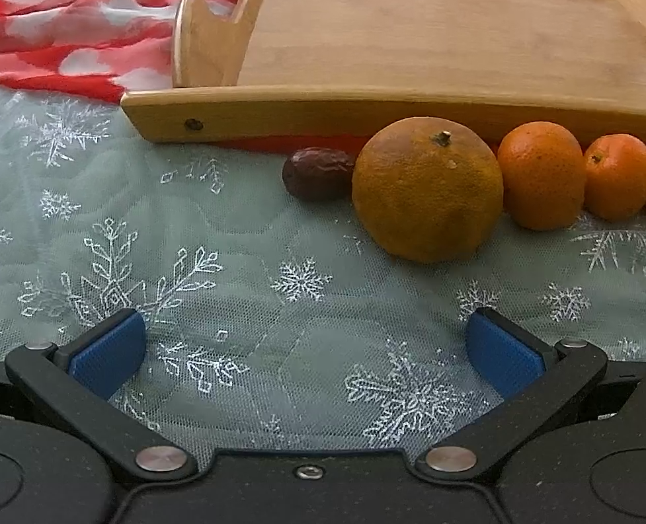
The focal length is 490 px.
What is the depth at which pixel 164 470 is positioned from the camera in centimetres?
6.1

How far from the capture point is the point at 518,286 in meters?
0.160

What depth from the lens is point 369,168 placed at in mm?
154

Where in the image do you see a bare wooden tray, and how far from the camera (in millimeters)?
[444, 45], 254 millimeters

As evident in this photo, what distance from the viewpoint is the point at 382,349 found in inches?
5.76

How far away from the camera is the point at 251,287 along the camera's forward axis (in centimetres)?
16.0

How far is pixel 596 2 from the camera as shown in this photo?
0.316m

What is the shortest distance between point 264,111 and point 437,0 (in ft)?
0.613

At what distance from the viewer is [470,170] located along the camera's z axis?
5.78 inches

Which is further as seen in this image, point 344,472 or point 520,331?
point 520,331

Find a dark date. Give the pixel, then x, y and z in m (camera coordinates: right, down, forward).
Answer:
(315, 174), at (-0.003, -0.032, 0.176)

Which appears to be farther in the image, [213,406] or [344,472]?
[213,406]

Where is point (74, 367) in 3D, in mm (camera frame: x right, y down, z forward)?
(-54, 25, 97)

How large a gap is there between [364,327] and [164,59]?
7.56 inches

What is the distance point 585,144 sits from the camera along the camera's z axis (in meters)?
0.196

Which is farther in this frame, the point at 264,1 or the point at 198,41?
the point at 264,1

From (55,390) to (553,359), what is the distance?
0.319ft

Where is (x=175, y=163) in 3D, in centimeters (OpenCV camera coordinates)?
(-6.2, -4.0, 19.8)

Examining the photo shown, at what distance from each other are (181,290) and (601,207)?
0.524ft
